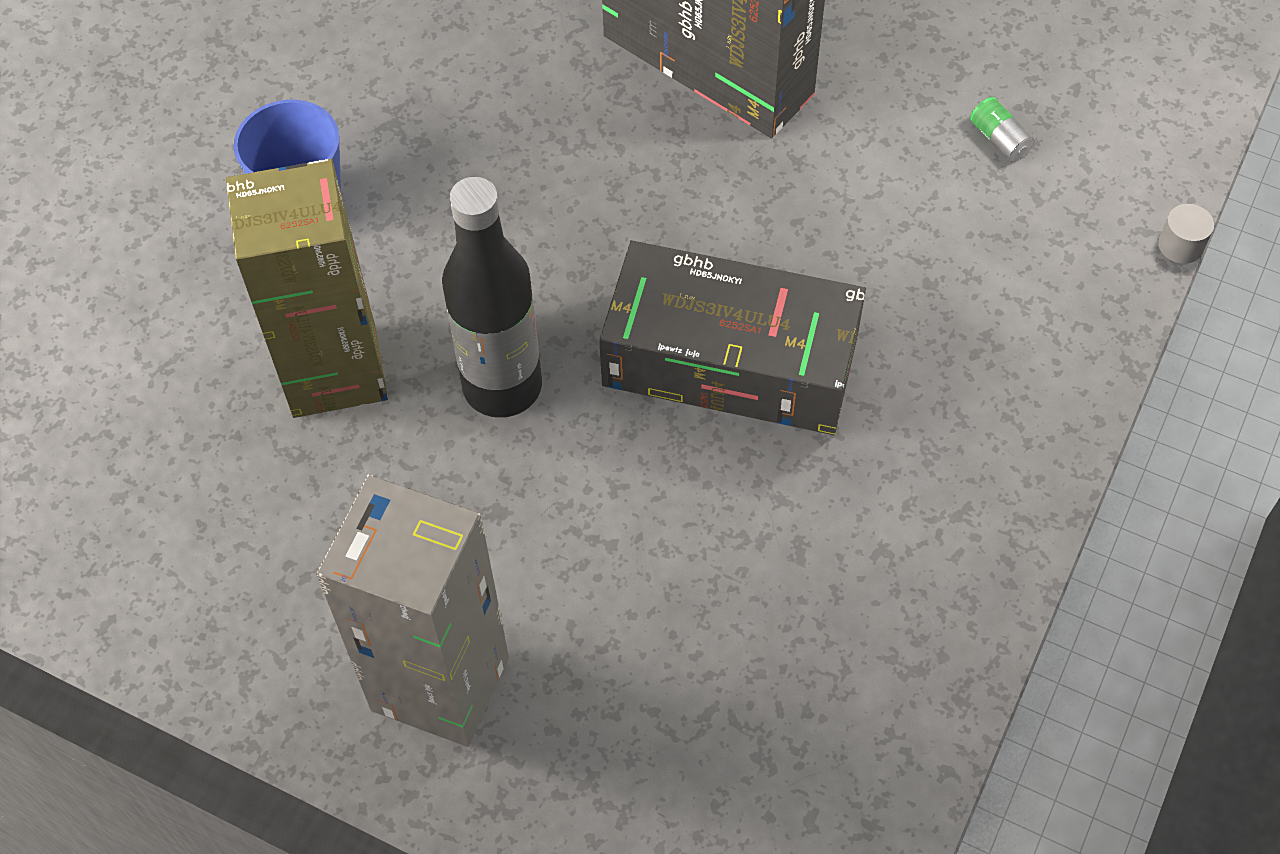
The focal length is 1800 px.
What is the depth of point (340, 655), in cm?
123.7
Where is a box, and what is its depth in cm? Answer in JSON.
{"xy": [417, 608], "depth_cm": 101.3}
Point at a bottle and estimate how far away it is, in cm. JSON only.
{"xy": [490, 307], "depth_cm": 120.5}
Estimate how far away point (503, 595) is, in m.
1.26
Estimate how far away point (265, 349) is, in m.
1.36
